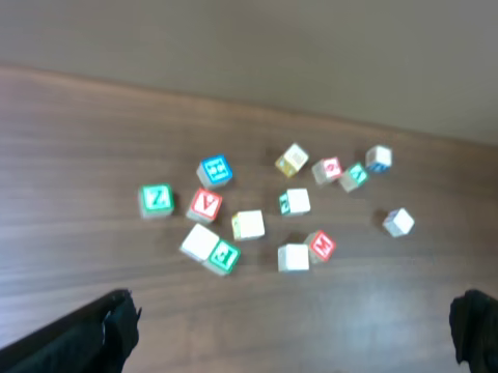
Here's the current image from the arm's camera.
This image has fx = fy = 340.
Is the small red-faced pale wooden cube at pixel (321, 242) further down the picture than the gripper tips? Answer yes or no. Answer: no
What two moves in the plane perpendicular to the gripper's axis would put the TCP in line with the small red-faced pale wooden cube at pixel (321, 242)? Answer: right 29 millimetres / down 191 millimetres
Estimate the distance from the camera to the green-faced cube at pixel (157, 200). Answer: 375 millimetres
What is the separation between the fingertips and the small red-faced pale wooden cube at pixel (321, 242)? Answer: 356 millimetres
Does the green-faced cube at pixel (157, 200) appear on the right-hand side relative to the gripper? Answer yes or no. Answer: no
